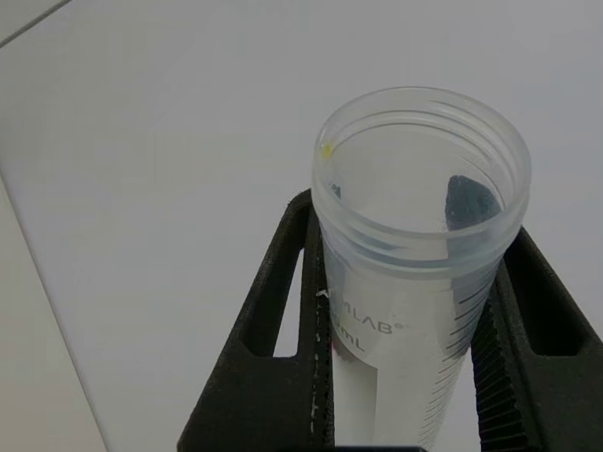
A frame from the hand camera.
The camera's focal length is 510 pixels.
From the viewpoint of this photo, the test tube at (418, 247) is 0.12 metres away.
The spot at pixel (287, 402) is at a depth of 0.10 metres.
Checking the spot at pixel (53, 244) against the spot at pixel (287, 179), the one with less depth is the spot at pixel (287, 179).
